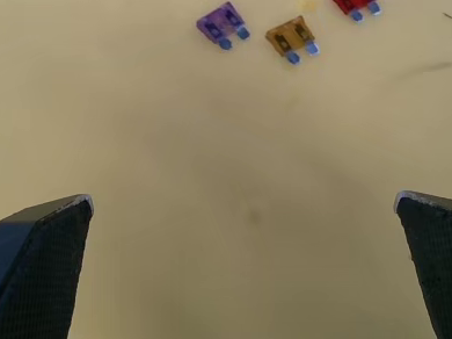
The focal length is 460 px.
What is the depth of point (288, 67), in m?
0.188
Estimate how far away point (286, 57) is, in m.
0.190
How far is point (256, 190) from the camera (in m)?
0.160
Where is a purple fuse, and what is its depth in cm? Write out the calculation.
Location: (225, 22)
Edge pixels: (208, 38), (241, 17)
Apparent span = √((241 − 208)² + (38 − 17)²) = 39 px
Real span ≈ 1.7 cm
Distance = focal length × real span / apparent span = 460 × 1.7 / 39 = 20.1 cm
